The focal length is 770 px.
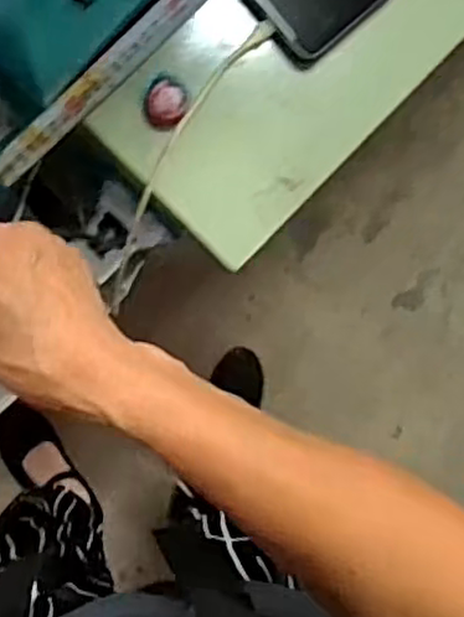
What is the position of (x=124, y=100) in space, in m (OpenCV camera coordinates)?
(-0.073, -0.142, 0.516)

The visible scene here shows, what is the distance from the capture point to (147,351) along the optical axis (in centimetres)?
36.5

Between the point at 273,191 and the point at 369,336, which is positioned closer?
the point at 273,191

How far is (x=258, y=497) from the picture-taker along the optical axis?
33.6 centimetres

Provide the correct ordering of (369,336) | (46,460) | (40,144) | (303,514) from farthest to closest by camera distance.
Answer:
(369,336)
(46,460)
(40,144)
(303,514)

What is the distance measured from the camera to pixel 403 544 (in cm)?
32.3

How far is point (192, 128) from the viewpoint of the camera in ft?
1.702

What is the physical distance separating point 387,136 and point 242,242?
91.6 centimetres

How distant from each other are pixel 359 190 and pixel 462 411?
0.438m

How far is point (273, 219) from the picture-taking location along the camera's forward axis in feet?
1.783

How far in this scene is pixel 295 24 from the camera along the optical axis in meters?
0.527

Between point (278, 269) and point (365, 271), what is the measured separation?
158 mm

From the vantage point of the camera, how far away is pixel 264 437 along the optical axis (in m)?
0.338

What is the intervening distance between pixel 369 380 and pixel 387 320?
0.368ft

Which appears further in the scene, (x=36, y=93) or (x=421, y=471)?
(x=421, y=471)

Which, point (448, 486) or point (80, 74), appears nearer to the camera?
point (80, 74)

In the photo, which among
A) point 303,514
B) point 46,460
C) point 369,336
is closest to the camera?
point 303,514

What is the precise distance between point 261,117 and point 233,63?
41 millimetres

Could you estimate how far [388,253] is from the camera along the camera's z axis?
1.388 meters

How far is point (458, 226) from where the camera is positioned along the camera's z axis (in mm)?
1398

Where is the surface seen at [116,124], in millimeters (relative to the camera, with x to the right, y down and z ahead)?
(-80, -126, 518)

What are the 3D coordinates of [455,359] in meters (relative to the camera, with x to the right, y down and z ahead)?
(0.397, 0.089, 1.417)

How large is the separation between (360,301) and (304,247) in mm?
138
